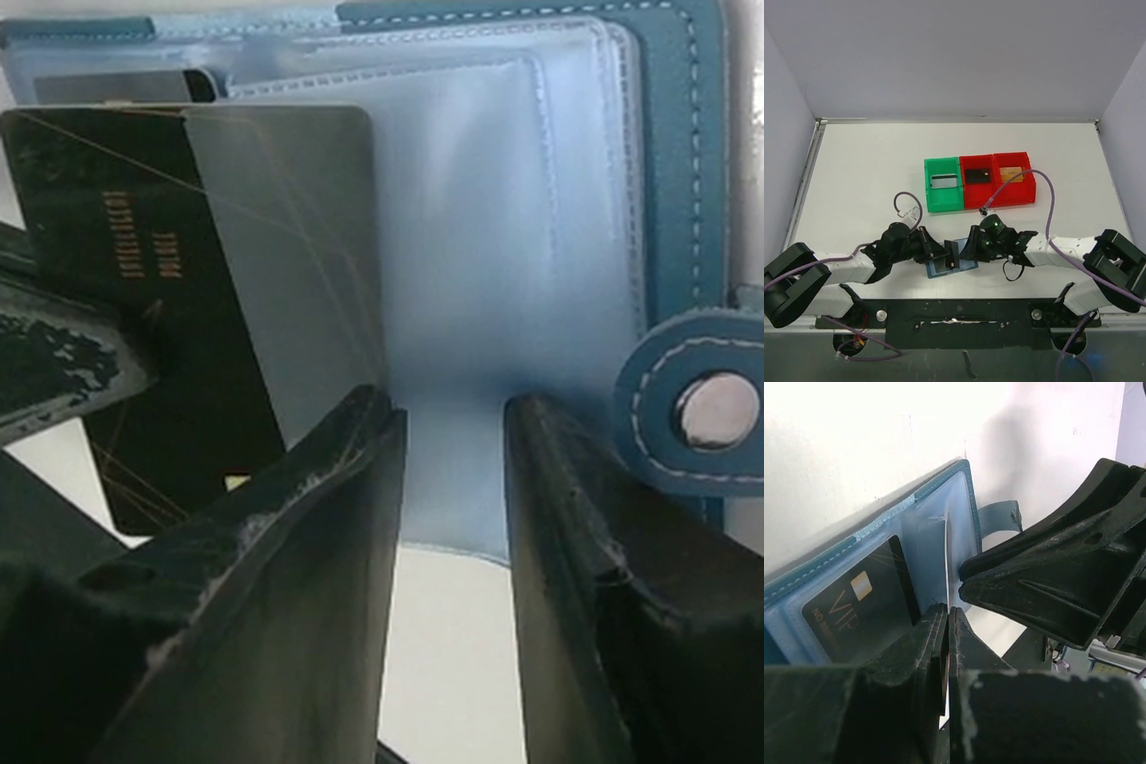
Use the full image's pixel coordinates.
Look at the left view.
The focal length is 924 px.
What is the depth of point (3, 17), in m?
0.211
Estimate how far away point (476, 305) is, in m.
0.147
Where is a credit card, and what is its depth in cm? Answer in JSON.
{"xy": [127, 254], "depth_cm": 14.5}
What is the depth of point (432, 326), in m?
0.152
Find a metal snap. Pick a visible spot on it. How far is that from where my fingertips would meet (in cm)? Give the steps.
Where the fingertips would meet: pixel (454, 406), depth ≈ 14.9 cm
Metal snap: pixel (746, 404), depth ≈ 12.0 cm
Forward = object depth - fingertip depth = 12.0 - 14.9 = -2.9 cm
Right of the fingertips ≈ 3.9 cm
Down from the fingertips ≈ -0.4 cm
Distance = √(forward² + right² + down²) = √((-2.9)² + 3.9² + (-0.4)²) = 4.9 cm
